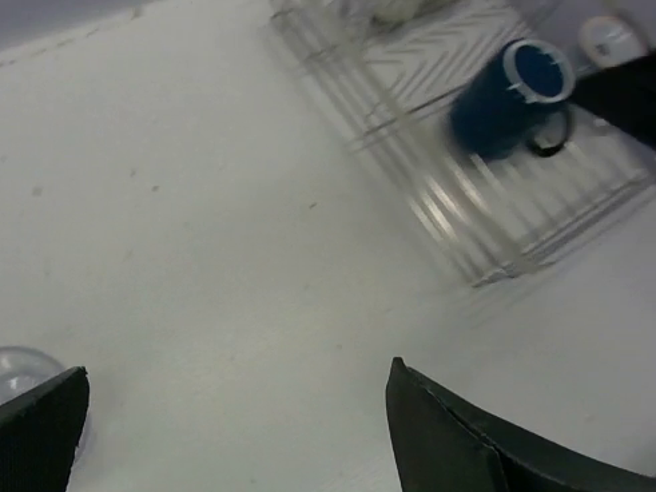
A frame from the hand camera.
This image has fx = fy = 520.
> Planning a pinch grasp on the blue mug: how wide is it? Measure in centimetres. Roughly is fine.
8 centimeters.
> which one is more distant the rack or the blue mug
The rack.
